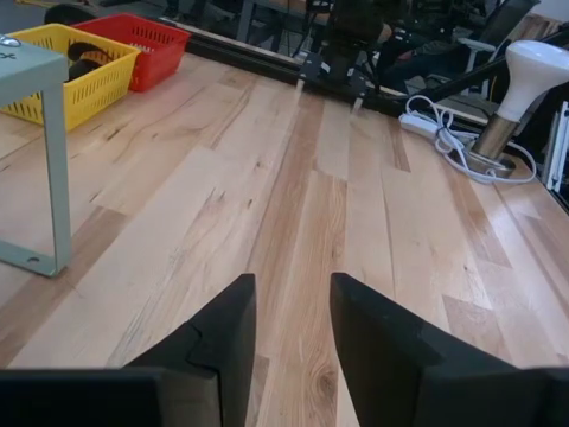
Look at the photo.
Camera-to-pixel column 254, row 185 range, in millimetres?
393 millimeters
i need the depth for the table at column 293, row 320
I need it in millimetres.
268 millimeters
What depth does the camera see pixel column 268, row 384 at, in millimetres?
225 millimeters
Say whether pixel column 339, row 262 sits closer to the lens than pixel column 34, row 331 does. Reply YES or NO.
NO
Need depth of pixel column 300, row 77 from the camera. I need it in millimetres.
686 millimeters
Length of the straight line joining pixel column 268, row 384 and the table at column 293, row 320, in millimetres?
53 millimeters
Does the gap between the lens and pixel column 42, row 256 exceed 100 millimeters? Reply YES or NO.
YES
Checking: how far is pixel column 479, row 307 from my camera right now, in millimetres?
335 millimeters
